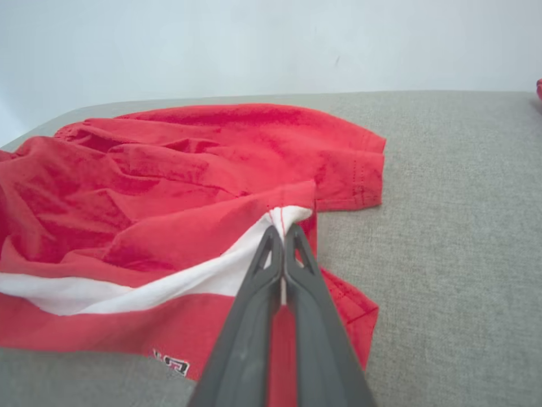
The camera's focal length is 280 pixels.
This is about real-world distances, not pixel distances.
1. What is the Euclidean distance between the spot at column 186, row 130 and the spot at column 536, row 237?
My estimate is 11.7 inches.
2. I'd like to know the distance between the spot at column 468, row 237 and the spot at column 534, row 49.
That's roughly 18.2 inches.
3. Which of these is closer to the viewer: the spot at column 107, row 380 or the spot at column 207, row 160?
Going with the spot at column 107, row 380.
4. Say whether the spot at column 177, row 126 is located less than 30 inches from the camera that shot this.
Yes
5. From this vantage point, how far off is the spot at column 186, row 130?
11.5 inches.
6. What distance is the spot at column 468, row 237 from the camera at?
Its depth is about 6.2 inches.
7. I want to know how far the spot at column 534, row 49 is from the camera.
I'd estimate 15.8 inches.
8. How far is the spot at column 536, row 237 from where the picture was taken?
I'd say 5.9 inches.
